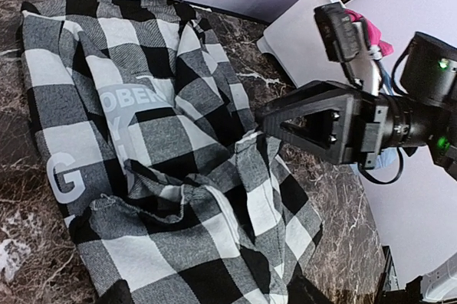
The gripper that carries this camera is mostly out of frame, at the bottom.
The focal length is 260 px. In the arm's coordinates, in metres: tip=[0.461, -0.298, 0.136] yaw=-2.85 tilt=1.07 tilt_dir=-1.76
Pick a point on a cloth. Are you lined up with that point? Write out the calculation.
Cloth: pixel (183, 205)
Going straight down, the gripper lands at: (111, 280)
Offset right in the picture ≈ 0.030 m
Offset up in the picture ≈ 0.055 m
Picture right, in the arm's axes = (cos(yaw), sin(yaw)) = (cos(-2.85), sin(-2.85)) = (-0.958, -0.287)
Picture up, in the arm's axes = (-sin(yaw), cos(yaw)) = (0.287, -0.958)
Move = offset right * picture right + offset up * picture up = 0.030 * (-0.958, -0.287) + 0.055 * (0.287, -0.958) = (-0.013, -0.061) m
Goal = tip + move = (0.461, -0.298) + (-0.013, -0.061) = (0.448, -0.359) m
Length of the move = sqrt((-0.013)^2 + (-0.061)^2) = 0.062 m
Lined up (within 0.02 m)? 0.062 >= 0.02, so no
